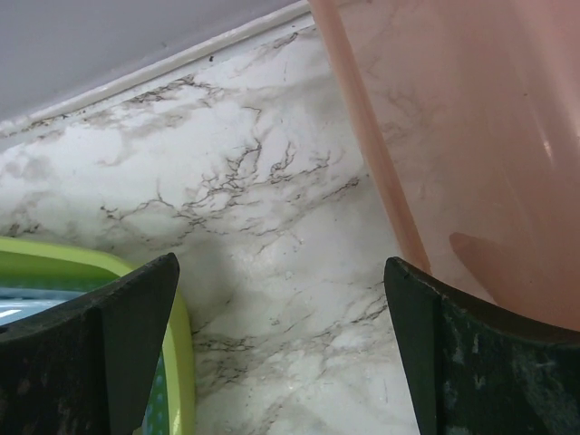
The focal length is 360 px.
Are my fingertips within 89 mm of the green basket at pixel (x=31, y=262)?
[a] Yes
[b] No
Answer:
b
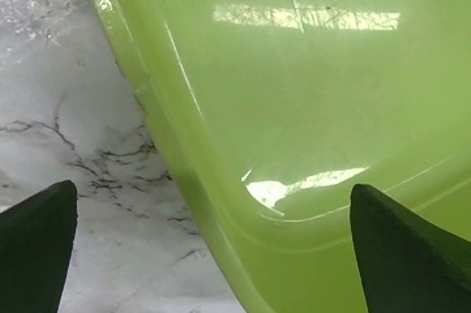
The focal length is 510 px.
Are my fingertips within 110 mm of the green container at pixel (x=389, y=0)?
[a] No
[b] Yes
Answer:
a
